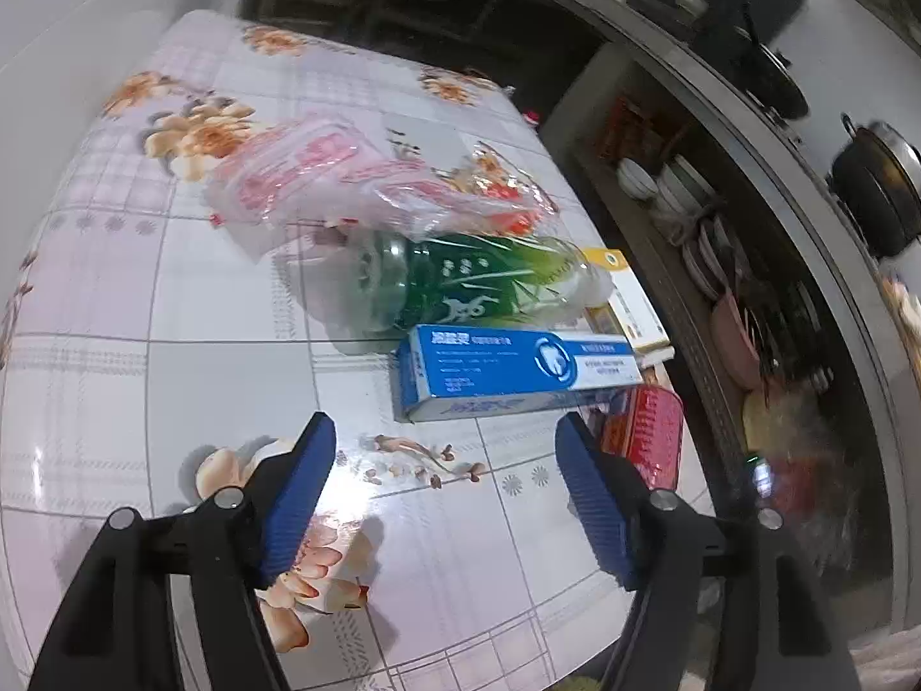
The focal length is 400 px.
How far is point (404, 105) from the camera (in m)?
0.435
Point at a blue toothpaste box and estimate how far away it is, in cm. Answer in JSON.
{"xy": [453, 371], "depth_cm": 22.1}
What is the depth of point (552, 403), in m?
0.269
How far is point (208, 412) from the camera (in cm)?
17.8
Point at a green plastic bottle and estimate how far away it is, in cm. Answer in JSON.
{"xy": [456, 278], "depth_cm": 22.3}
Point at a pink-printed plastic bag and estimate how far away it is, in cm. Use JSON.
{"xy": [313, 168], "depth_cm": 22.6}
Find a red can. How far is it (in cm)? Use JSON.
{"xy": [642, 429], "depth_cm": 23.8}
